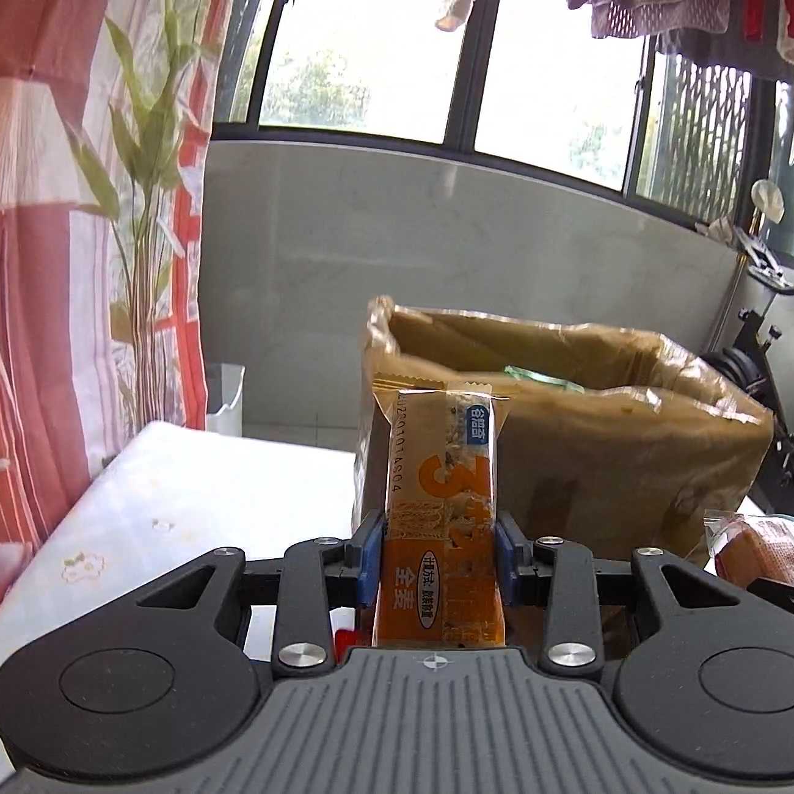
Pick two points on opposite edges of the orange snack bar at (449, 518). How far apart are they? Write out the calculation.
Actual size ≈ 3.1 cm
Edge pixels: (386, 517), (492, 519)
Size in pixels = √((492 - 386)² + (519 - 517)²) = 106 px
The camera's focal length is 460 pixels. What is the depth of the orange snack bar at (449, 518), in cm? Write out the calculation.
Distance = focal length × actual size / size in pixels = 460 × 3.1 / 106 = 13.5 cm
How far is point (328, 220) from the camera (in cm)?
133.8
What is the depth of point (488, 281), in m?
1.544
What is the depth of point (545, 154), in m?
1.515
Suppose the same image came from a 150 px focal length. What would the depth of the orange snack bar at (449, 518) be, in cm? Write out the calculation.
Distance = focal length × actual size / size in pixels = 150 × 3.1 / 106 = 4.4 cm
